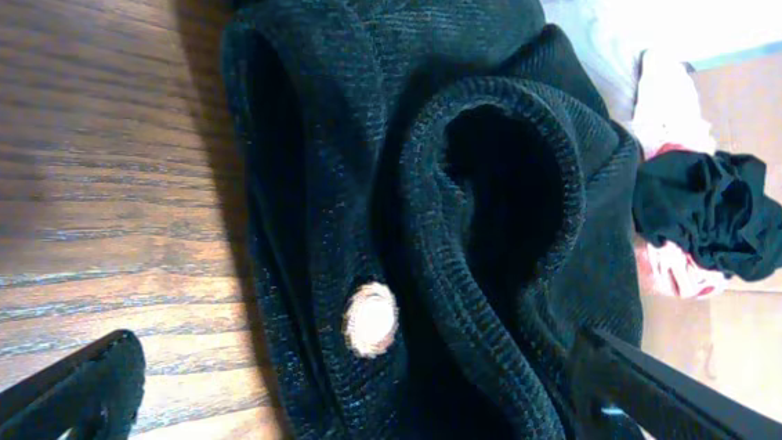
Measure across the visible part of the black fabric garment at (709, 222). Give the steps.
True size ~ 14.4 cm
Edge pixels: (708, 267), (712, 157)
Size in pixels = sqrt((712 - 708)**2 + (267 - 157)**2) = 110 px
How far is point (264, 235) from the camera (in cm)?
15.3
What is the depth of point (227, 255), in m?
0.17
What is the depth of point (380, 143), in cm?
14.2
